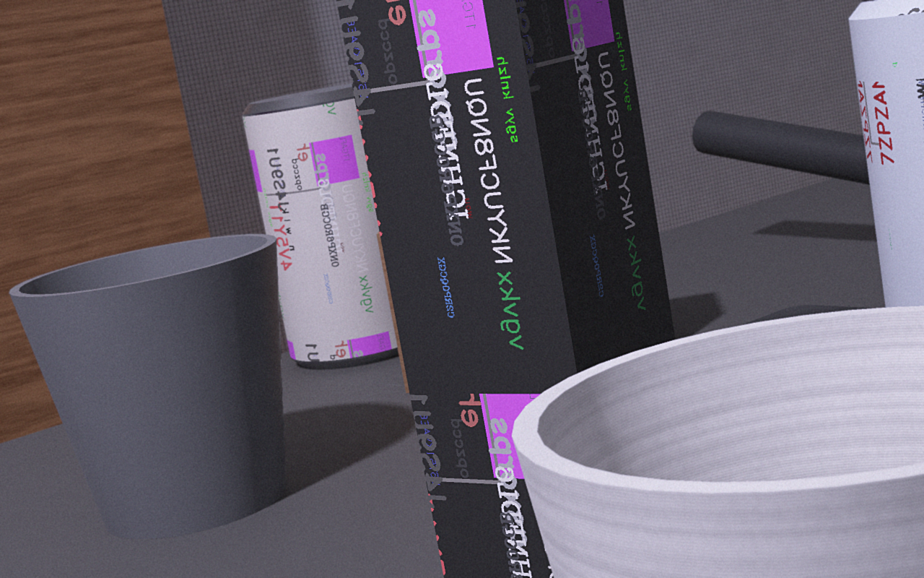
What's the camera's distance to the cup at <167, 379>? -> It's roughly 46.7 cm from the lens.
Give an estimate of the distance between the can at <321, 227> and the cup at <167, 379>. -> It's about 21.0 cm.
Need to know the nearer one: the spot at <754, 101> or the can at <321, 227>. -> The can at <321, 227>, by the look of it.
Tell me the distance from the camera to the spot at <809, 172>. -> Its depth is about 72.1 cm.
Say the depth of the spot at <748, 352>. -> It's 21.0 cm away.
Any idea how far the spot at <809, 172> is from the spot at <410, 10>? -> Just about 45.8 cm.
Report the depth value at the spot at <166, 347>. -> Depth: 46.4 cm.
